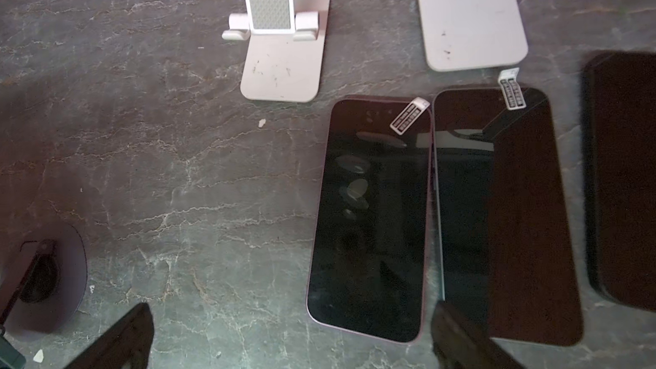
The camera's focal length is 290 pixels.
Compared with the jaws, the tabbed phone at (366,272) is off to the right.
The gripper's remaining advance to be level with the tabbed phone at (366,272) is 7 cm.
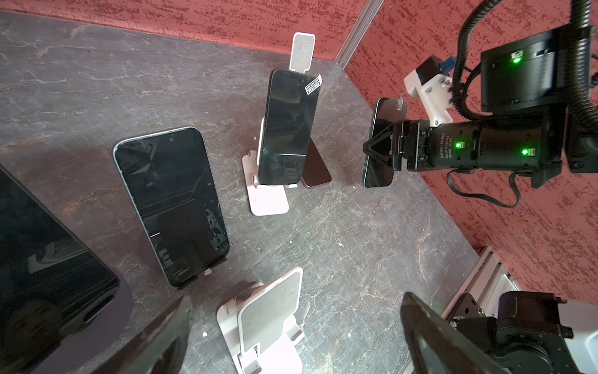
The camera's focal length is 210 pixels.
Compared with the jaws, the large dark phone at (59,286) is off to the left.
The gripper's remaining advance to be level with the white phone stand at (262,334) is 5 cm.
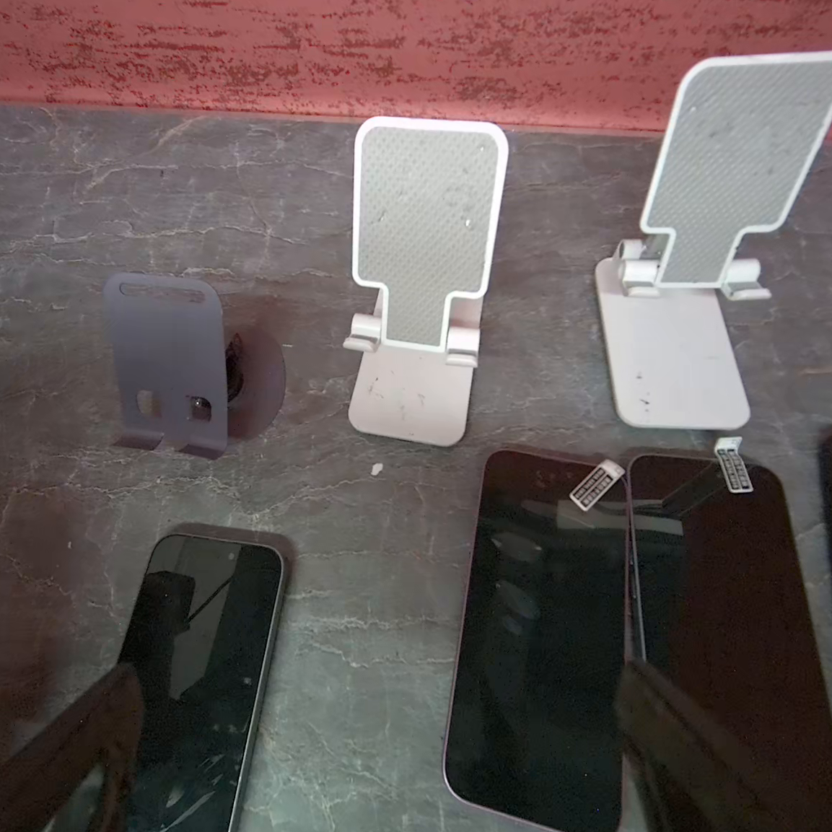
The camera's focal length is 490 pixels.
Compared with the jaws, the darker phone at (531,760) is off to the right.
The gripper's remaining advance to be level with the darker phone at (531,760) is 6 cm.
